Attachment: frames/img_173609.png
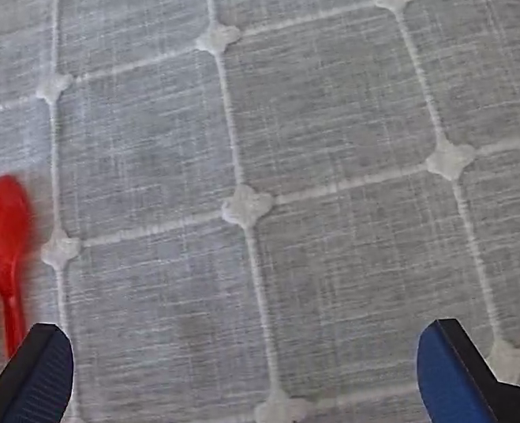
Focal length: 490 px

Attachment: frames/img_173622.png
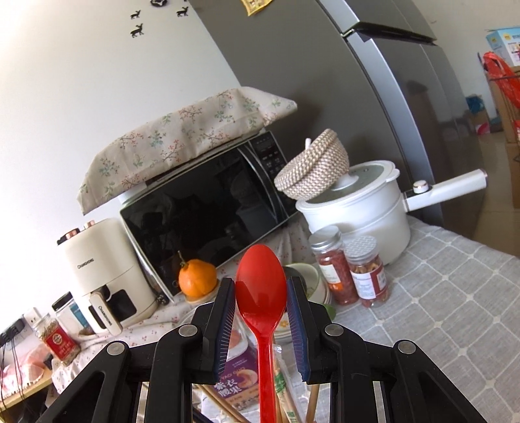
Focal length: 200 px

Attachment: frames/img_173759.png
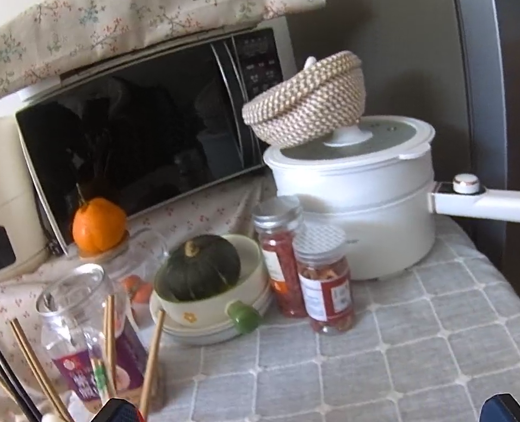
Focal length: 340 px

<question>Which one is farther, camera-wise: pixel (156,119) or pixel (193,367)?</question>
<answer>pixel (156,119)</answer>
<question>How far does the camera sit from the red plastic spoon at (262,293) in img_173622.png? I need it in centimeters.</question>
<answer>11.8 cm</answer>
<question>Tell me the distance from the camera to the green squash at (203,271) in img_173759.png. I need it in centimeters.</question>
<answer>48.9 cm</answer>
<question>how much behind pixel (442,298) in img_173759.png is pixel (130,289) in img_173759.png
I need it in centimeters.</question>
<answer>16.5 cm</answer>
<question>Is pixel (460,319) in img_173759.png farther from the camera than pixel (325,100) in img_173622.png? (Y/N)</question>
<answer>N</answer>
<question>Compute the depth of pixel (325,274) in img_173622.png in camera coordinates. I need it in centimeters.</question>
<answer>41.6 cm</answer>
